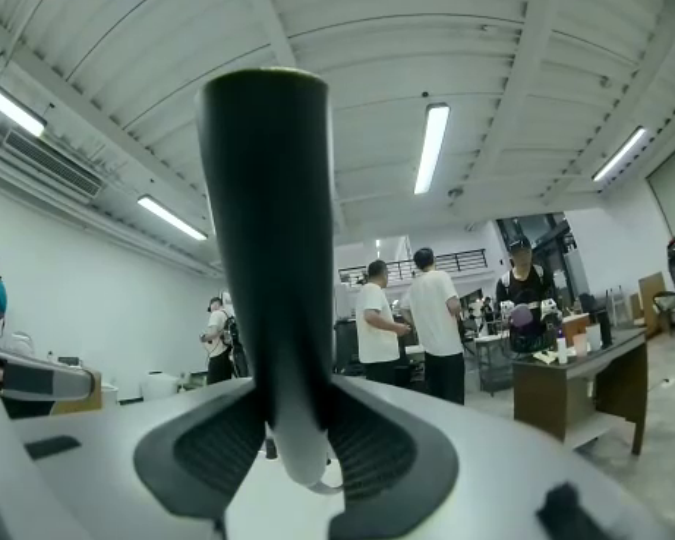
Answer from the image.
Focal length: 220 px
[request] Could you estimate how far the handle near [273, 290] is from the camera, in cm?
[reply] Roughly 6 cm.
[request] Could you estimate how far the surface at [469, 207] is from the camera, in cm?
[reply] Roughly 364 cm.
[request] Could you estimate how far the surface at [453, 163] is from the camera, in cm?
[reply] Roughly 264 cm.
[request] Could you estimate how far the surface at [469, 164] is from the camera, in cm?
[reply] Roughly 268 cm.
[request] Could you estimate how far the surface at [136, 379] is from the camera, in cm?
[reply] Roughly 250 cm.
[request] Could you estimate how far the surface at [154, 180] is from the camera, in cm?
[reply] Roughly 205 cm.
